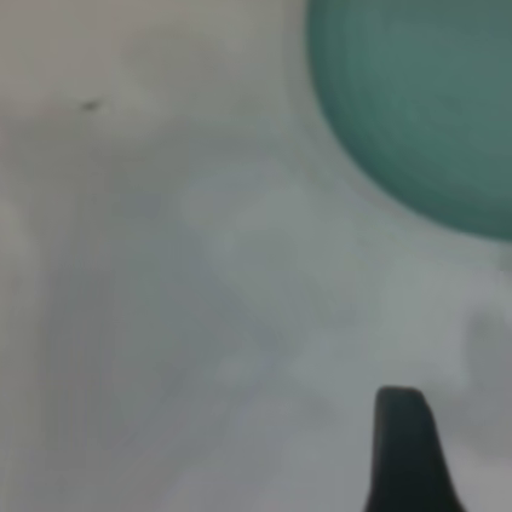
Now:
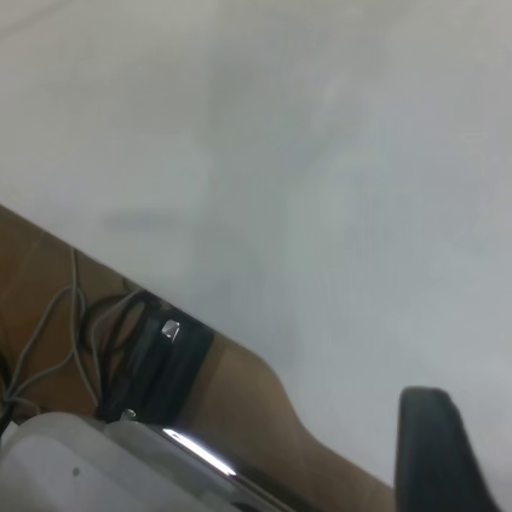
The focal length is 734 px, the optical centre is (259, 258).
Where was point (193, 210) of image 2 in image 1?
out of view
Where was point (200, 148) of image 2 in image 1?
out of view
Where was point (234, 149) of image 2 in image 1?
out of view
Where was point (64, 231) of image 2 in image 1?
out of view
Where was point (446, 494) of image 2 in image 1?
on the gripper
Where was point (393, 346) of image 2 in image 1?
out of view
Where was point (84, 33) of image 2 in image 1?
out of view
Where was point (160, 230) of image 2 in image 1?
out of view
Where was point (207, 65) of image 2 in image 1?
out of view
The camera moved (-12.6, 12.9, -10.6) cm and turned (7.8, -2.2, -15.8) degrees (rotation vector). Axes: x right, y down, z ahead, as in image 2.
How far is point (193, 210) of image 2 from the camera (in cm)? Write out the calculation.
In image 1: out of view, so can't triangulate
Depth by eye ≈ 49.2 cm
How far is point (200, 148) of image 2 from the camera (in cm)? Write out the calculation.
In image 1: out of view, so can't triangulate
Depth by eye ≈ 50.2 cm
